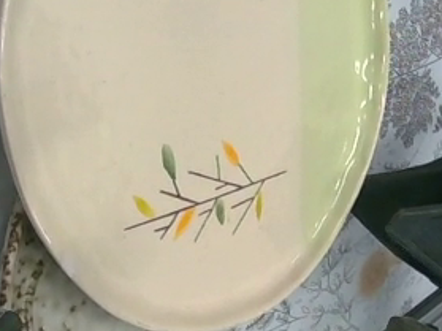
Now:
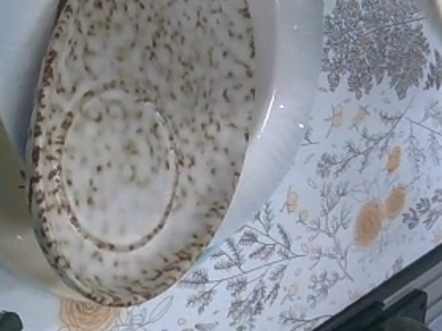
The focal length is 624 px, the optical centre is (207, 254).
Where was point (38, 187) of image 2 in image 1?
out of view
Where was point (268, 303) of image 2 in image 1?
out of view
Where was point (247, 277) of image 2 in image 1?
out of view
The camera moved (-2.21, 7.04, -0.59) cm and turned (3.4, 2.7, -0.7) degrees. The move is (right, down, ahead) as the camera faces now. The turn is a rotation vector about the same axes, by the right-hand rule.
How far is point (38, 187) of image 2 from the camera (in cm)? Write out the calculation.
Match in image 1: out of view, so can't triangulate
Depth ≈ 20.4 cm
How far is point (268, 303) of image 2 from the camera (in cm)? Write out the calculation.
Match in image 1: out of view, so can't triangulate
Depth ≈ 43.1 cm
